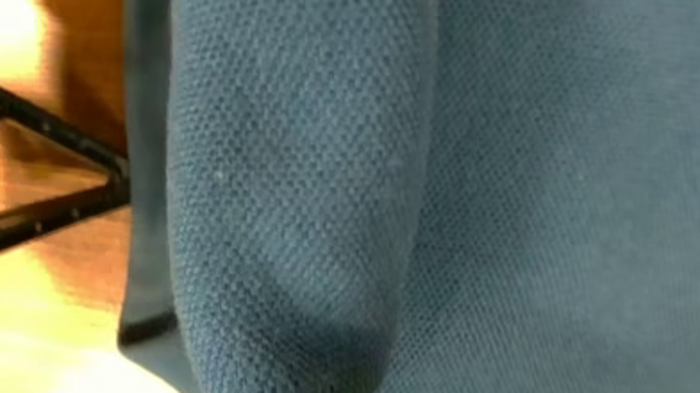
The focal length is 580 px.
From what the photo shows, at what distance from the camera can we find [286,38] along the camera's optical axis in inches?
2.89

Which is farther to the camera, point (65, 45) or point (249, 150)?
point (65, 45)

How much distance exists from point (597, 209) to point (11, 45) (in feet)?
0.767

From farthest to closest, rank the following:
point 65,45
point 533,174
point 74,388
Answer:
point 74,388
point 65,45
point 533,174

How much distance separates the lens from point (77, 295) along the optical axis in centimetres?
25.3

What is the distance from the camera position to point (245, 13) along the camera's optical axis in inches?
2.86

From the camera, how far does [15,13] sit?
0.233 meters

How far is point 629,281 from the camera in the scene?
182 millimetres

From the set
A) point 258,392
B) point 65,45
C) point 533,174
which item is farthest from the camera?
point 65,45

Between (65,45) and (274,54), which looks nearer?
(274,54)

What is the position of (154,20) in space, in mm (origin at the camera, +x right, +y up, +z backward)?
(-75, 67, -219)

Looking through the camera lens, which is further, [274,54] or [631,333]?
[631,333]

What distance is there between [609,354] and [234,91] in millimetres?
159

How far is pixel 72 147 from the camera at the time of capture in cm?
20.4

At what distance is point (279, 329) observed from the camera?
0.075 metres

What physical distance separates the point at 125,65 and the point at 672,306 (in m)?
0.211

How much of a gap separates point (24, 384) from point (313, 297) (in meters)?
0.260

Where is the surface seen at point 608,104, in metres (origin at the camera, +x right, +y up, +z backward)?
(0.072, 0.026, -0.171)

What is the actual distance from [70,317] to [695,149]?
25.3 centimetres

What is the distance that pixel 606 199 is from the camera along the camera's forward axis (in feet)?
0.575

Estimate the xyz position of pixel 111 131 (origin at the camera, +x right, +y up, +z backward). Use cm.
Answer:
(-10.0, 2.7, -23.5)

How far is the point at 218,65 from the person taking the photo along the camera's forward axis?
74mm

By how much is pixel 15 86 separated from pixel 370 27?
0.734 ft
